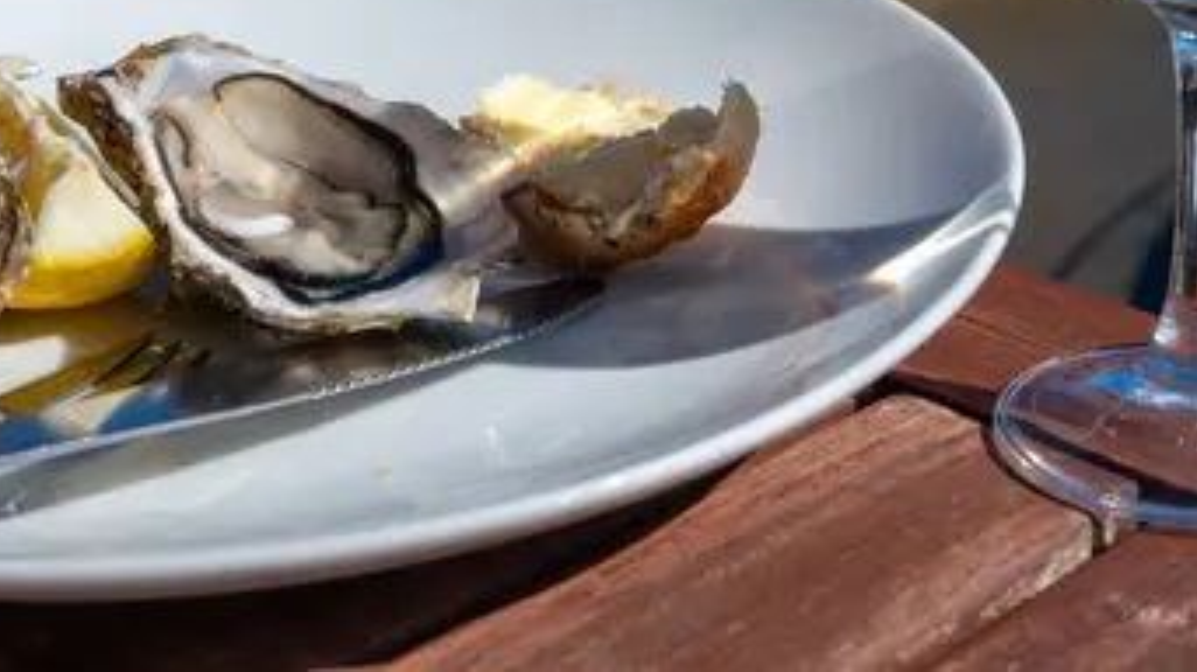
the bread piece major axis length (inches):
2
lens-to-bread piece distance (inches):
20
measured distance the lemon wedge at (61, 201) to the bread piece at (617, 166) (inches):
3
